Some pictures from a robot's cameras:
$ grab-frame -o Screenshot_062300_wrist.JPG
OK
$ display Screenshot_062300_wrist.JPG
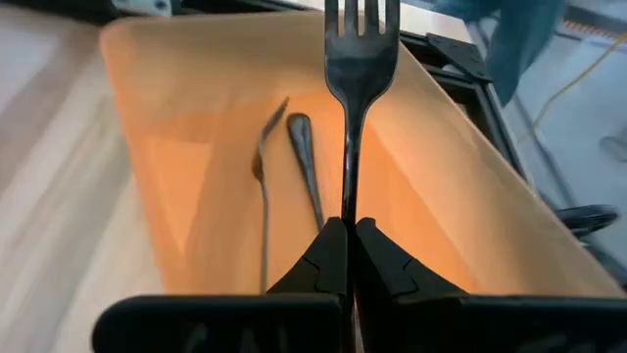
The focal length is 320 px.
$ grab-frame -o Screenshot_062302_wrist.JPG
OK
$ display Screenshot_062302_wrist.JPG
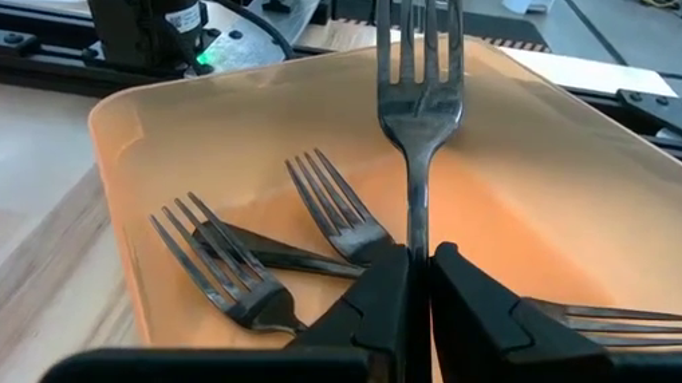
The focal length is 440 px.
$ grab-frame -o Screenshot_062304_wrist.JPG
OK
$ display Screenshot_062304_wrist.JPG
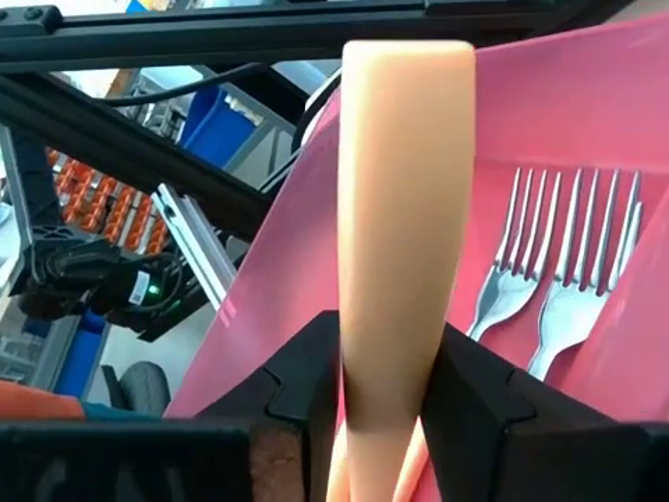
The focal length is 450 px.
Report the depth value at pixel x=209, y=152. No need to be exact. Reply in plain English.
I'd estimate 1992 mm.
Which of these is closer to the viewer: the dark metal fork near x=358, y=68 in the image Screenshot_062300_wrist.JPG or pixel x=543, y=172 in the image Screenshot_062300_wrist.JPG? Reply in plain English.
The dark metal fork near x=358, y=68 in the image Screenshot_062300_wrist.JPG is in front.
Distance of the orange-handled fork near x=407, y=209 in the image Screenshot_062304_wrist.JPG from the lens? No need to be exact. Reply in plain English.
About 68 mm from the camera.
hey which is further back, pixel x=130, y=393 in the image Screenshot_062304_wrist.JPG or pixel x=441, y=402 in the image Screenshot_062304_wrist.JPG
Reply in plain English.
Pixel x=130, y=393 in the image Screenshot_062304_wrist.JPG, I'd say.
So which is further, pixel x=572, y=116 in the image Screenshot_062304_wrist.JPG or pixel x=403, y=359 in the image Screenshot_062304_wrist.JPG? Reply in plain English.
Looks like pixel x=572, y=116 in the image Screenshot_062304_wrist.JPG.
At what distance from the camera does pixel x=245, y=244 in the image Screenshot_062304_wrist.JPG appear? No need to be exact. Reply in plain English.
The depth is 355 mm.
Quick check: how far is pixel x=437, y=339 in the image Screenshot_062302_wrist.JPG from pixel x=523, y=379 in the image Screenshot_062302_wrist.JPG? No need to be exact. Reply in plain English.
Roughly 42 mm.
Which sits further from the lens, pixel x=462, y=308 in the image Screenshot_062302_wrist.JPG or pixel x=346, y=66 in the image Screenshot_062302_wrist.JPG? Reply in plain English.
That would be pixel x=346, y=66 in the image Screenshot_062302_wrist.JPG.
